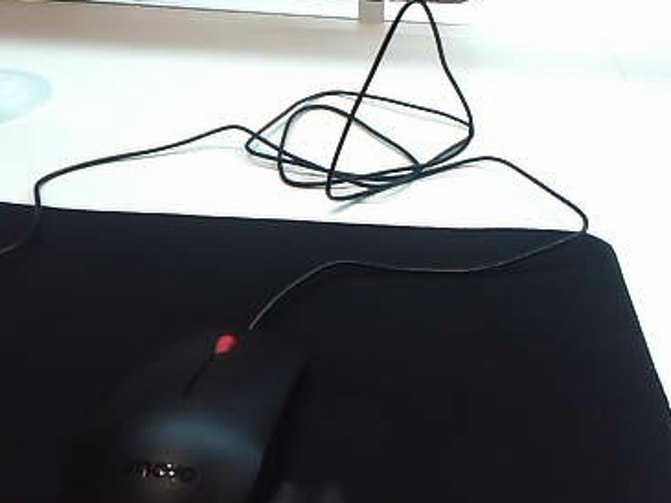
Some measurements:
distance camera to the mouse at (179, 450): 10.4 inches
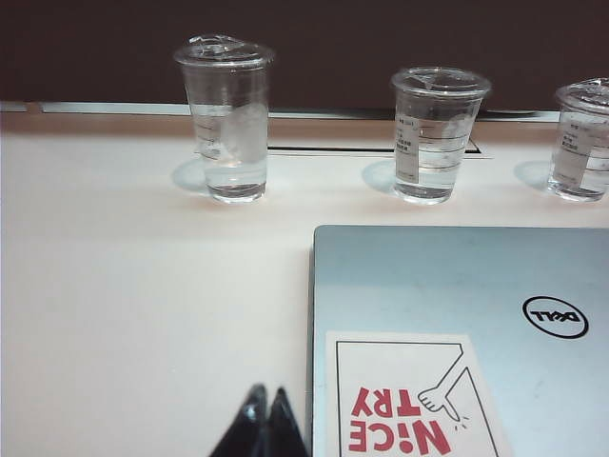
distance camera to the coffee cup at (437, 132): 16.4 inches
